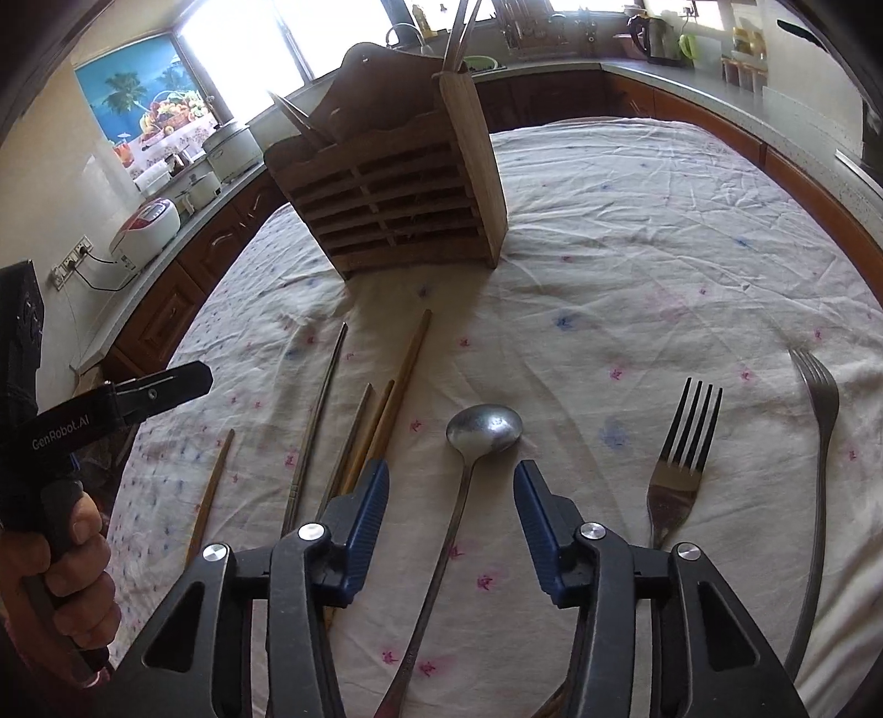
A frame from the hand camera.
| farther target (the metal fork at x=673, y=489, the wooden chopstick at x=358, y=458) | the wooden chopstick |
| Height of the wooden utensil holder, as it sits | 12.2 cm |
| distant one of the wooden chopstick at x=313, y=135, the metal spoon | the wooden chopstick |
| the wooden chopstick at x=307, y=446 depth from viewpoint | 18.7 cm |
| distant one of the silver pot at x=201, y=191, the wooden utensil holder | the silver pot |
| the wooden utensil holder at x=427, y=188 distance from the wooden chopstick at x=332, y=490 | 18.5 cm |
